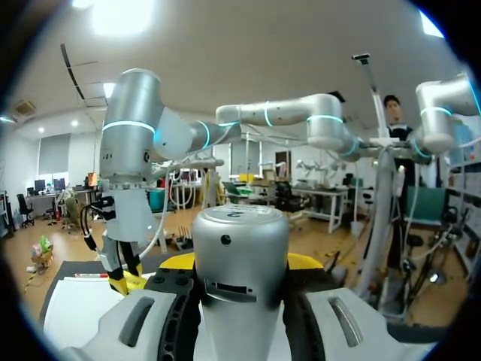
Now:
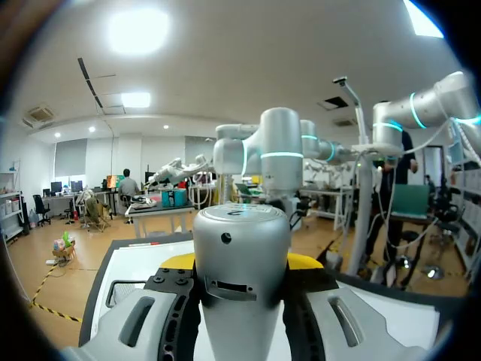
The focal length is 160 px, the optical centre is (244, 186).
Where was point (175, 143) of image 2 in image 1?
hidden
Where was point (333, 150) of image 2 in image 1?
[355, 143]
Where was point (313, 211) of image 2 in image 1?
[304, 212]
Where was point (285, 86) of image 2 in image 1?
[280, 76]
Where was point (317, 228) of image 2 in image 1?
[311, 230]
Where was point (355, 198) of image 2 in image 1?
[351, 198]
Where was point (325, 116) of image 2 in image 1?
hidden
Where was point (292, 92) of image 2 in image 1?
[287, 84]
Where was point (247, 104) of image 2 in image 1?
[237, 96]
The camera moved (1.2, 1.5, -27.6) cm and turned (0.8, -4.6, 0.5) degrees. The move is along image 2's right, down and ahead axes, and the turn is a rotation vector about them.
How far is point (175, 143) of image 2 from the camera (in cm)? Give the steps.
In image 1: hidden, so can't triangulate
Estimated depth ~ 465.3 cm
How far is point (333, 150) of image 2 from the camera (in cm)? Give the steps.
In image 1: (355, 143)
Lens distortion: too large to triangulate
Estimated depth ~ 78.9 cm
